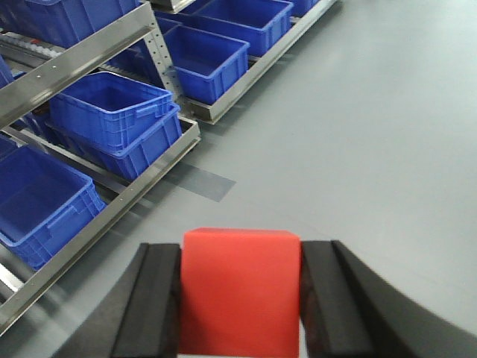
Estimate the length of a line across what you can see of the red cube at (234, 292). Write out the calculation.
Real span ~ 3.4 cm
Opposite edges: (181, 291), (299, 294)
Apparent span = sqrt((299 - 181)**2 + (294 - 291)**2) = 118 px
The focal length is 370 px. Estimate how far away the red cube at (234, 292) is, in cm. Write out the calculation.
Distance from the camera = focal length * real span / apparent span = 370 * 3.4 / 118 = 10.7 cm
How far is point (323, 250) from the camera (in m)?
0.108
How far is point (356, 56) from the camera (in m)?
2.137
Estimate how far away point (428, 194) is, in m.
1.354
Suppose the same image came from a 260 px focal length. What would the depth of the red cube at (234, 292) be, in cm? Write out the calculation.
Distance from the camera = focal length * real span / apparent span = 260 * 3.4 / 118 = 7.5 cm
